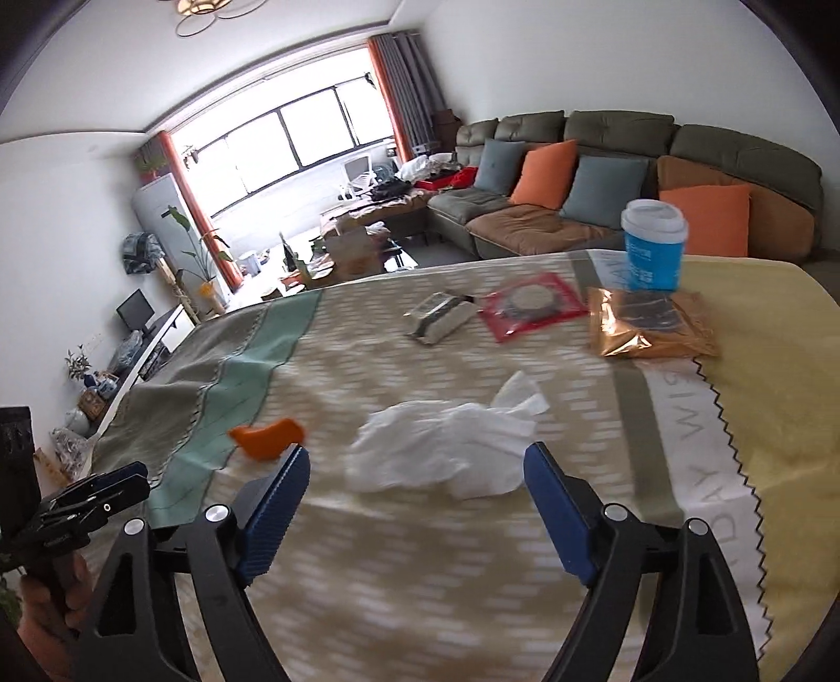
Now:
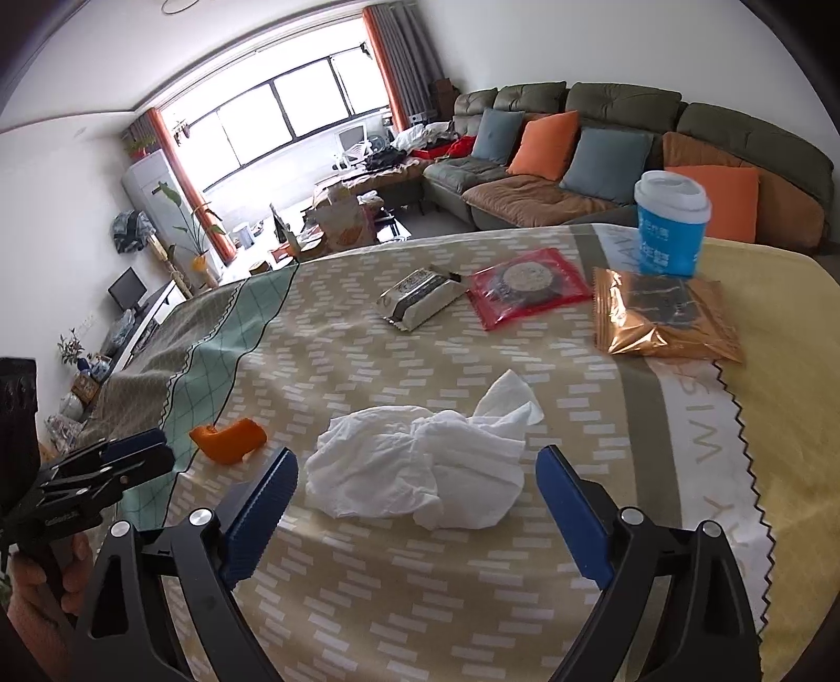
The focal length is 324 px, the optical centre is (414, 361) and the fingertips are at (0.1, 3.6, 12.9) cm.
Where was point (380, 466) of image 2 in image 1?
[418, 445]
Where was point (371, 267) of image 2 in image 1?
[393, 291]
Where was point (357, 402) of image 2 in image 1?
[389, 402]
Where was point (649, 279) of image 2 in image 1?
[636, 295]
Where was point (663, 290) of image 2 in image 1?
[648, 302]
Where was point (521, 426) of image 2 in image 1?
[531, 413]
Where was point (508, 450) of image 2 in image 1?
[523, 431]
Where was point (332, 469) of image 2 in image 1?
[374, 451]
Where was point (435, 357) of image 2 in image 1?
[456, 364]
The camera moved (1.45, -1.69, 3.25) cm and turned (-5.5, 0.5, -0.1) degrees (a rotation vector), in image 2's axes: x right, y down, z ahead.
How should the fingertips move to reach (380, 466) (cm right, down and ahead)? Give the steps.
In image 1: (418, 445)
Lens distortion: small
Corrected for the turn = (418, 445) rotated by (5.5, -0.5, 0.1) degrees = (415, 413)
Shift in y = 413 − 466 = -53 px
Pixels from centre = 413 − 361 = 52 px
Depth = (focal length × move down − pixels from centre × move ahead) / shift = (324 × (-1.69) − 52 × 3.25) / (-53) = (-547.56 − 169) / (-53) = -716.56 / (-53) = 13.5 cm
Right of the camera ≈ -1.5 cm
Down from the camera ≈ 4.6 cm
Offset = (right, down, depth) − fingertips = (-1.5, 4.6, 13.5) − (0.1, 3.6, 12.9) = (-1.6, 1.0, 0.6) cm
If I closed now, would that point be between the fingertips? maybe
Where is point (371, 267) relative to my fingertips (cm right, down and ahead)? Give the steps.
In image 1: (393, 291)
Lens distortion: small
Corrected for the turn = (393, 291) rotated by (5.5, -0.5, 0.1) degrees = (390, 258)
Shift in x = 390 − 371 = 19 px
Pixels from centre = 390 − 414 = -24 px
Depth = (focal length × move right − pixels from centre × move ahead) / shift = (324 × 1.45 − (-24) × 3.25) / 19 = (469.8 − (-78)) / 19 = 547.8 / 19 = 28.8 cm
Right of the camera ≈ -4.0 cm
Down from the camera ≈ -8.7 cm
Offset = (right, down, depth) − fingertips = (-4.0, -8.7, 28.8) − (0.1, 3.6, 12.9) = (-4.1, -12.3, 15.9) cm
If I closed now, would that point be between the fingertips? no
